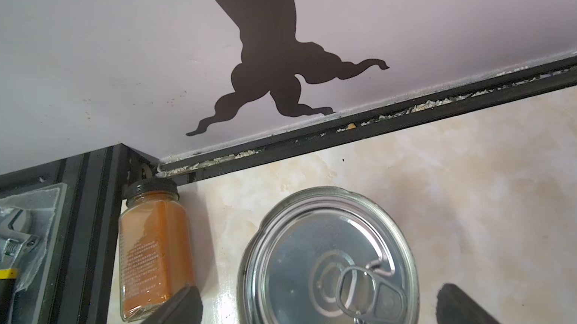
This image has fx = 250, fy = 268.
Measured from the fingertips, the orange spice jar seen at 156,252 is 16.9cm away.
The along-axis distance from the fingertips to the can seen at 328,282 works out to 1.9cm.
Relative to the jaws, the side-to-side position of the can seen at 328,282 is 0.7cm to the right.
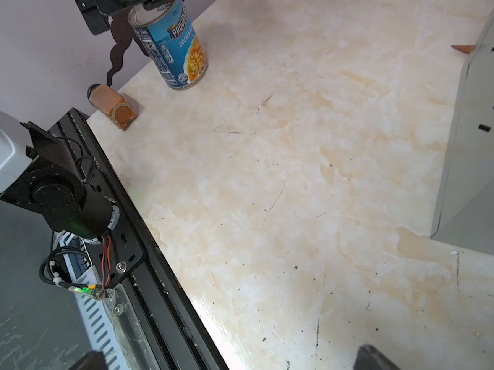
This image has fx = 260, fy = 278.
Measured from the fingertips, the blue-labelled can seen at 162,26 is 41.7cm away.
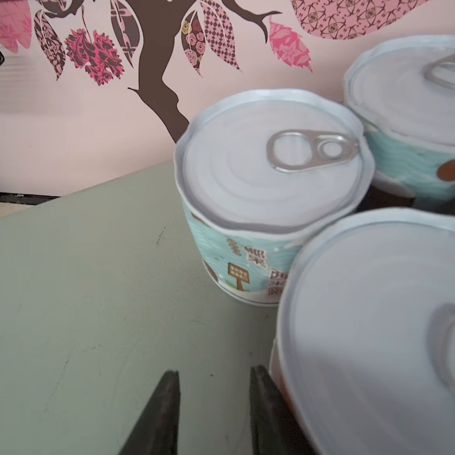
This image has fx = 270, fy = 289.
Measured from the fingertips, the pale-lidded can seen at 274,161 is 7.8cm away.
